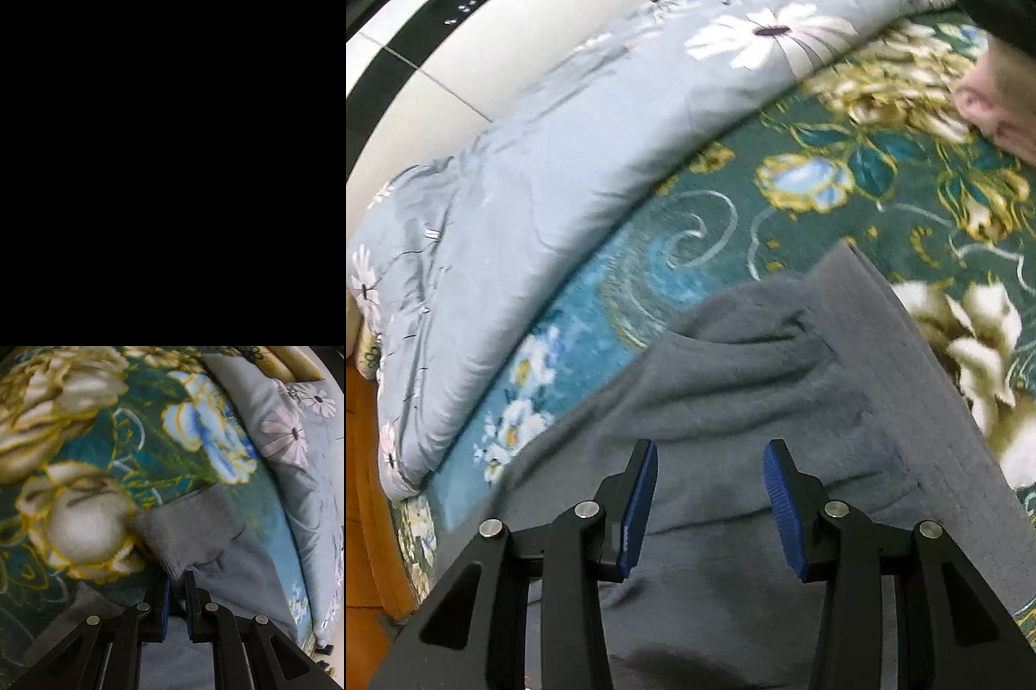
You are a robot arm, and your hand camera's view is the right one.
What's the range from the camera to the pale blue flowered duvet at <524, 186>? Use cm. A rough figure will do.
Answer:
39 cm
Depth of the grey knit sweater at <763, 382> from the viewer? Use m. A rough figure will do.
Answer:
0.18 m
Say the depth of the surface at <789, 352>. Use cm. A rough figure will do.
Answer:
17 cm
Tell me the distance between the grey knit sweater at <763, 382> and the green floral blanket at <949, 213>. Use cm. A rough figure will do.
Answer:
19 cm
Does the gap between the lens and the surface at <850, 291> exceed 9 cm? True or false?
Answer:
True
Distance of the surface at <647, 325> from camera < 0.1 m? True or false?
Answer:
False
